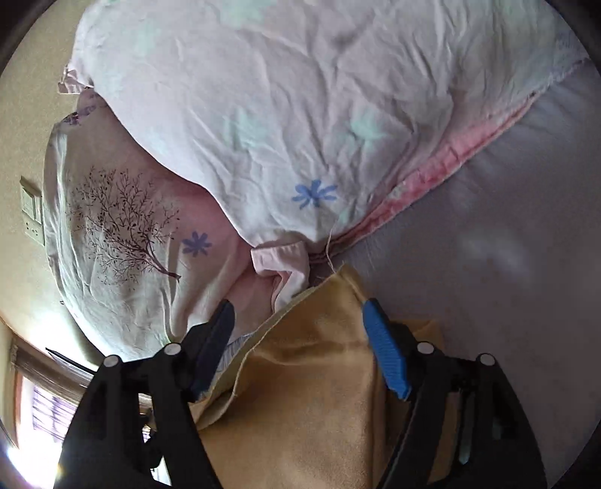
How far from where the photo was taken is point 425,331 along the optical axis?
10.3cm

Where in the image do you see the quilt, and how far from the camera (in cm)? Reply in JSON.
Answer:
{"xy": [301, 113], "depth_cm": 9.1}

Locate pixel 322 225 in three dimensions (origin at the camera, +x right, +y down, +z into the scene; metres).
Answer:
(0.015, -0.014, 0.154)

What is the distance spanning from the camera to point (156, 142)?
0.12 meters

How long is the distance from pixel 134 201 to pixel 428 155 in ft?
0.77

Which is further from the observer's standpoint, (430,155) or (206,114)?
(430,155)

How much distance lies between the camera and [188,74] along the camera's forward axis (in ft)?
0.25

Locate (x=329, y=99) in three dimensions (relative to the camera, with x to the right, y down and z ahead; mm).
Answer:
(13, -64, 86)

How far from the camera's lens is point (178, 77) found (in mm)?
79

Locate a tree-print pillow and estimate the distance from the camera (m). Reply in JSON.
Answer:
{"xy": [120, 233], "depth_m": 0.164}

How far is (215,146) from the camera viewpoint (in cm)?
10.6

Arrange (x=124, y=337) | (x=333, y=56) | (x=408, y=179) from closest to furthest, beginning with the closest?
(x=333, y=56) < (x=408, y=179) < (x=124, y=337)

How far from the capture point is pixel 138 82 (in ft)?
0.27

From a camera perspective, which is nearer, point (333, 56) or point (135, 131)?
point (333, 56)

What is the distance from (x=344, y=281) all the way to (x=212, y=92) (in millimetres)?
128

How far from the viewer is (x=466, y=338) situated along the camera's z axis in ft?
0.30

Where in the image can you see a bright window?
(41, 410)

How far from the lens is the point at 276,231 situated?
0.534ft

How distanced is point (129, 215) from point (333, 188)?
175 mm

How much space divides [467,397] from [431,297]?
0.07 metres
